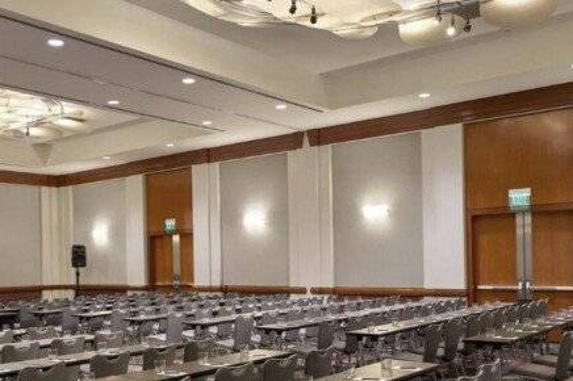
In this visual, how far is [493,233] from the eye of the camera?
13354 millimetres

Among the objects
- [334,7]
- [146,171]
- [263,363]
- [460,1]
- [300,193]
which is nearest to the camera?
[263,363]

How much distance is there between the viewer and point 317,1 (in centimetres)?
738

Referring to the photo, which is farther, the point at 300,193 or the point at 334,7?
the point at 300,193

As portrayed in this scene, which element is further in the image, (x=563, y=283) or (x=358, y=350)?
(x=563, y=283)

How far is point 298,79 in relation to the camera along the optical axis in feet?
42.3

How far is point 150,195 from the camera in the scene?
751 inches

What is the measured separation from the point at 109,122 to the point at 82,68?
275 inches

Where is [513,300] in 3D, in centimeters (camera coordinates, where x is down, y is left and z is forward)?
(207, -419, 1287)

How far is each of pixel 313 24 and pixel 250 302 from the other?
21.2ft

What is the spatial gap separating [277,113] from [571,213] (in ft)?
18.6

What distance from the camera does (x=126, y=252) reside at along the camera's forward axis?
19.3 m

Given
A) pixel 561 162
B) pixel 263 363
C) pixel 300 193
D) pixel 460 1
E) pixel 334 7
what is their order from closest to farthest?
pixel 263 363, pixel 334 7, pixel 460 1, pixel 561 162, pixel 300 193

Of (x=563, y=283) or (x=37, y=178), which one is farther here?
(x=37, y=178)

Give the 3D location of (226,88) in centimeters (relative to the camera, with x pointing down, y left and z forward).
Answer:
(-167, 101, 1137)

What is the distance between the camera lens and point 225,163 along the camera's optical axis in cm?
1734

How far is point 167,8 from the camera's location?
9.58 m

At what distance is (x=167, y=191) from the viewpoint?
18.6 metres

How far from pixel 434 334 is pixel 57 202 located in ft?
53.6

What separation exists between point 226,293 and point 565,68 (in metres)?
9.25

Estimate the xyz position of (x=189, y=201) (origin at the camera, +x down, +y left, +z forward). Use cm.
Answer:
(31, 261, 1803)

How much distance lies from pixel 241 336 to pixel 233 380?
4.14m

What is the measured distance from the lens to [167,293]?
18.4m
